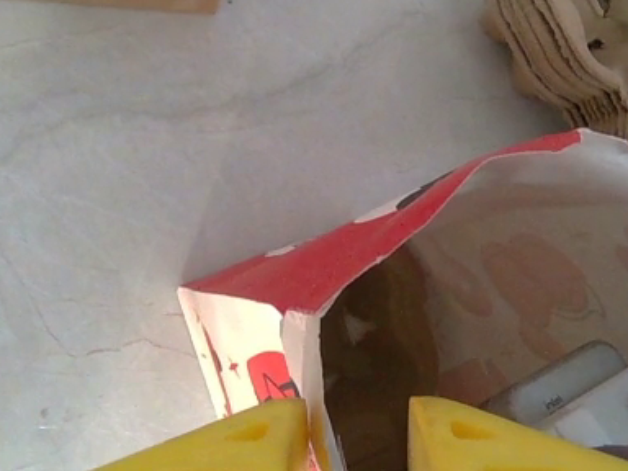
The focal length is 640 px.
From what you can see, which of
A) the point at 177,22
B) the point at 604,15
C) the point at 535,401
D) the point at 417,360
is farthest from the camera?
the point at 604,15

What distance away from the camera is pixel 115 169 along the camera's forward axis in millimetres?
338

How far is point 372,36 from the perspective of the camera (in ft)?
1.27

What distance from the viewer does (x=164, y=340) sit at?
0.34m

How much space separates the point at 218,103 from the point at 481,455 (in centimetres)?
30.8

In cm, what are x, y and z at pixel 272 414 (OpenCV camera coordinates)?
(-0.5, 2.3, 8.5)

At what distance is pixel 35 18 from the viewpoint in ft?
1.09

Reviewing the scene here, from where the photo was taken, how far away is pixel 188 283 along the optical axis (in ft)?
1.11

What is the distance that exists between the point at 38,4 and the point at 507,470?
342 mm

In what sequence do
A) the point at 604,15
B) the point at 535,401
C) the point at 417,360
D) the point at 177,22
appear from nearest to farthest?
the point at 535,401
the point at 417,360
the point at 177,22
the point at 604,15

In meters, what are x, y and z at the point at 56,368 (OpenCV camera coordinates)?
(-0.124, 0.064, 0.323)

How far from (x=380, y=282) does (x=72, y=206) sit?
16.0 centimetres

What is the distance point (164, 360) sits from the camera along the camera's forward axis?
13.30 inches

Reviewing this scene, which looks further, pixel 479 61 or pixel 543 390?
pixel 479 61

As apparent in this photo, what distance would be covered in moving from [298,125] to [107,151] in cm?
10.5

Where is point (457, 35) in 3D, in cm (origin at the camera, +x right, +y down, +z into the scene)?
(9.3, -13.0, 40.3)

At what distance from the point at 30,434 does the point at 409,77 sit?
28.2 cm

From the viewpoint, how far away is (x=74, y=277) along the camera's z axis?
0.33 metres

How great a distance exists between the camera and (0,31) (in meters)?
0.33

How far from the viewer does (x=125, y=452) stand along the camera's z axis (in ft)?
1.08

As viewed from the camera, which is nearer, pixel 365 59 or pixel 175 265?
pixel 175 265

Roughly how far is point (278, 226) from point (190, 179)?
5.4 cm

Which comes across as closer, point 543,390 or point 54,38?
point 543,390
